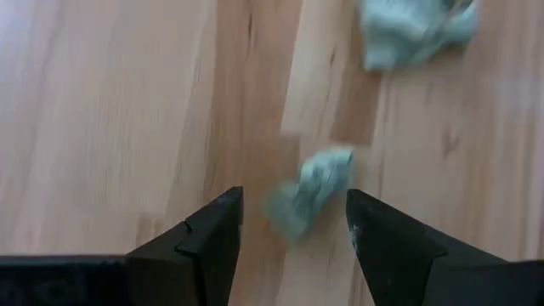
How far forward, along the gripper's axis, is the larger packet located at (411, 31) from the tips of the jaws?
around 2.4 cm
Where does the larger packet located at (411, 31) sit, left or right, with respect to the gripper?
right
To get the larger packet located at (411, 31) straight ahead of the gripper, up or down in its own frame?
up
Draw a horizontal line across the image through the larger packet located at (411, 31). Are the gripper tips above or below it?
below
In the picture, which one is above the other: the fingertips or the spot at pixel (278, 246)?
the fingertips
